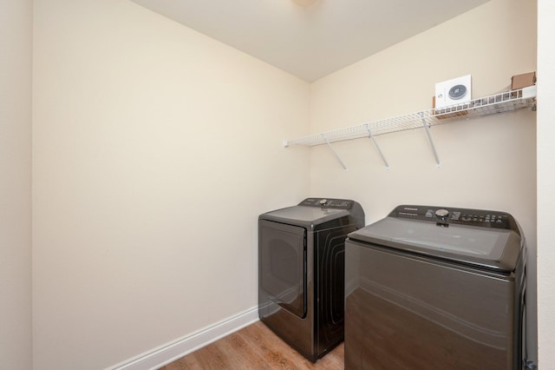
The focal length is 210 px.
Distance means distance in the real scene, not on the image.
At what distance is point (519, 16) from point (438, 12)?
44cm

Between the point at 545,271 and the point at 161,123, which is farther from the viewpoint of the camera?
the point at 161,123

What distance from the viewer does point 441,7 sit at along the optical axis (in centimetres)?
146

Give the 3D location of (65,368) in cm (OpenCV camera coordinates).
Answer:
(-124, 107, 125)

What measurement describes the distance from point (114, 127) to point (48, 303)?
1090mm

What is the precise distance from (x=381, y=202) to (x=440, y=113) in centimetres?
84

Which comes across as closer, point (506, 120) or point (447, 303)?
point (447, 303)

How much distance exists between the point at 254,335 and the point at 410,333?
136 centimetres

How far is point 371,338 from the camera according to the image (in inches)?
44.8

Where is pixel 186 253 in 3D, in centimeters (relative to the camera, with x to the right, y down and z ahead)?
(-73, 54, 170)

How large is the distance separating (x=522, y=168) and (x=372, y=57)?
4.73 feet

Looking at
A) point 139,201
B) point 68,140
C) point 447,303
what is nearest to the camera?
point 447,303

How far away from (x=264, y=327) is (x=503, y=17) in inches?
115

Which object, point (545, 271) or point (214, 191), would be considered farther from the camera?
point (214, 191)

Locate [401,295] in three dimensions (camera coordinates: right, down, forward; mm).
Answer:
(599, 532, 1030)

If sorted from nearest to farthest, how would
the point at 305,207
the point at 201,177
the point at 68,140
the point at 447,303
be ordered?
the point at 447,303 → the point at 68,140 → the point at 201,177 → the point at 305,207

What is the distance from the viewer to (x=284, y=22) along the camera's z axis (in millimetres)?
1639

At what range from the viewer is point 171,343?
1.62 metres

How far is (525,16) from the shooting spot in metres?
1.28

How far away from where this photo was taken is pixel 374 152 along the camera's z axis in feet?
6.57

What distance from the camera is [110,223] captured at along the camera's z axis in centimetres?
139

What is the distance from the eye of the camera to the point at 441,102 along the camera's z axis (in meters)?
1.41

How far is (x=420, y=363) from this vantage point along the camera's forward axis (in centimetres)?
97
